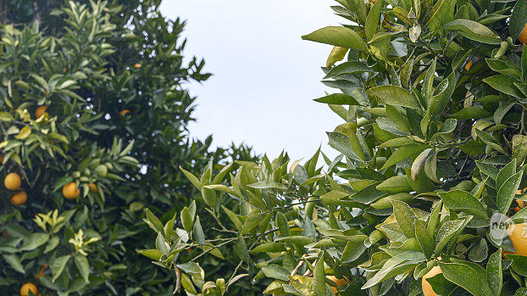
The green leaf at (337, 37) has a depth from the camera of 1.26m.
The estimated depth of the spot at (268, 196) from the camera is 1.56m.
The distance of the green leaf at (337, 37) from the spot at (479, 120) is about 0.24m.
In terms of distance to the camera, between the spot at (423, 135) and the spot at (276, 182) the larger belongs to the spot at (276, 182).
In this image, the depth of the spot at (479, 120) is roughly 1.21m.
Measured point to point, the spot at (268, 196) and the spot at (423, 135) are 0.46m apart.
